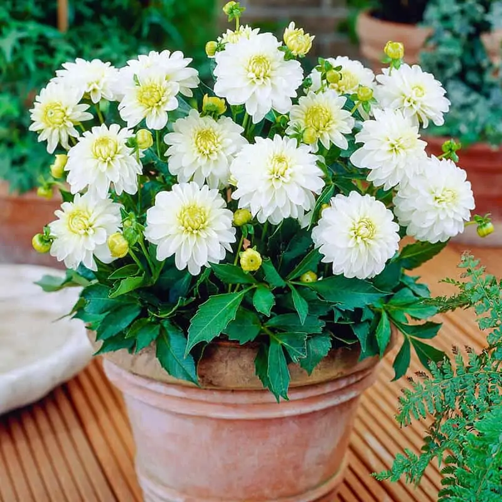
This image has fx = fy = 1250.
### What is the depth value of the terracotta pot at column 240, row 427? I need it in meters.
Maybe 1.29 meters.

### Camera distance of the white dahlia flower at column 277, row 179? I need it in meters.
The white dahlia flower at column 277, row 179 sits about 1.15 meters away.

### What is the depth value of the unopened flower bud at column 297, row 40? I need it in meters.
I'd estimate 1.21 meters.

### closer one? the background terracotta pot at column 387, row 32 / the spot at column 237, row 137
The nearer one is the spot at column 237, row 137.

